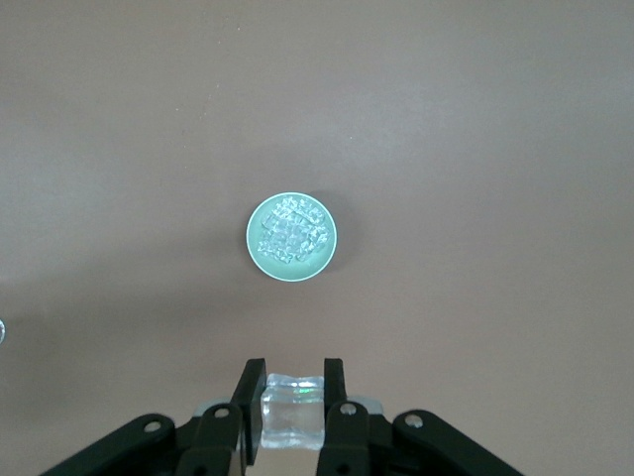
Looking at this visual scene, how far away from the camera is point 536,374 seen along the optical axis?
0.66 metres

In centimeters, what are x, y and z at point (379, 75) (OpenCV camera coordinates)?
(9.2, -24.9, 58.1)

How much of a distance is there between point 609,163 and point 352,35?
0.45 metres

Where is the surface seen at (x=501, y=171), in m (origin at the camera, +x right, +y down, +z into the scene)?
(0.288, -0.108, 0.603)

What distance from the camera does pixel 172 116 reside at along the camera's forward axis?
591 millimetres

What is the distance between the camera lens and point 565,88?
58.3 cm

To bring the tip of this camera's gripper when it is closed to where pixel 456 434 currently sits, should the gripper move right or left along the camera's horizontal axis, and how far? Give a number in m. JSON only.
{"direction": "right", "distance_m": 0.048}

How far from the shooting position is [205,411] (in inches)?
4.64

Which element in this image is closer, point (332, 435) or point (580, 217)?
point (332, 435)

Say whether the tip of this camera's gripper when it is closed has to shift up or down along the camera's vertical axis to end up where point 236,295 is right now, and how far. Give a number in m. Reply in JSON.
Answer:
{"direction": "down", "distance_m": 0.032}

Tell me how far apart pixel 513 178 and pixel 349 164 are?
26.2cm

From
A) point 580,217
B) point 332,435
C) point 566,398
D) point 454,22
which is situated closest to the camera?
point 332,435

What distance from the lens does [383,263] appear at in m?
0.62

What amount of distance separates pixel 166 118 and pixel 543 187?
60.3 cm

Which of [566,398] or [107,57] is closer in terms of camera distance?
[107,57]

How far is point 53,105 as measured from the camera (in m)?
0.59

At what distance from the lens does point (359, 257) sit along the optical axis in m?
0.62

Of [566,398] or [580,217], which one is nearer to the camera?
[580,217]

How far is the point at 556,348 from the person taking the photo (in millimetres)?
648

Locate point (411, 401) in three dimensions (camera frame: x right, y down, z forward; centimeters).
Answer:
(16.0, 28.0, 66.3)

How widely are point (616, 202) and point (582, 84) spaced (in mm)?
195

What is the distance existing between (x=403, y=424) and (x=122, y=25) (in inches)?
26.62

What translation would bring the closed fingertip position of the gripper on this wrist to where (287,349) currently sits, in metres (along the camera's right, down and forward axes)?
(-0.043, 0.126, 0.485)

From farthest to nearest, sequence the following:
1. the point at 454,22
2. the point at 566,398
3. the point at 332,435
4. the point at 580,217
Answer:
the point at 566,398 → the point at 580,217 → the point at 454,22 → the point at 332,435

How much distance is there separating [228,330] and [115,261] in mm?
217

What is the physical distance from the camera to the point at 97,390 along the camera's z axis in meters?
0.66

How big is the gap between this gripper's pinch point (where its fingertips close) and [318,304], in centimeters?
47.5
